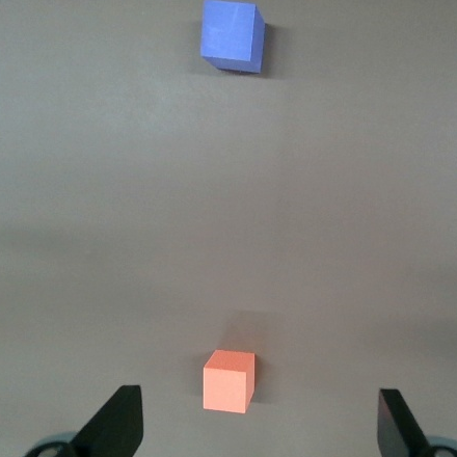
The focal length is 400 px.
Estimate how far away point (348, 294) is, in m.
0.560
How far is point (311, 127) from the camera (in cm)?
52.0
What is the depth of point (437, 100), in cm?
49.7
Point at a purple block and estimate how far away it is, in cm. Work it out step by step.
Location: (232, 35)
Endpoints: (202, 34), (264, 38)
Span in the image = √((264 − 202)² + (38 − 34)²) = 62 px
Real span ≈ 7.5 cm
Distance = focal length × real span / span in the image = 400 × 7.5 / 62 = 48.4 cm
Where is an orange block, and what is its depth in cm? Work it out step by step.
Location: (230, 381)
Endpoints: (227, 412), (230, 350)
Span in the image = √((230 − 227)² + (412 − 350)²) = 62 px
Real span ≈ 8.4 cm
Distance = focal length × real span / span in the image = 400 × 8.4 / 62 = 54.2 cm
